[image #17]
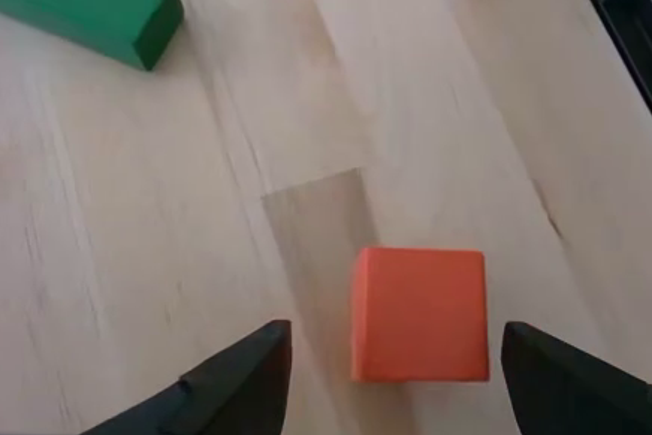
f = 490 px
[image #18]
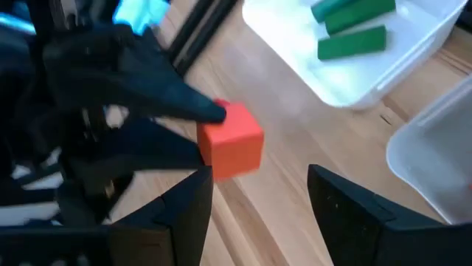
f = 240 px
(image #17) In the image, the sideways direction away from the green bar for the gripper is right.
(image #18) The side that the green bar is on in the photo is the right.
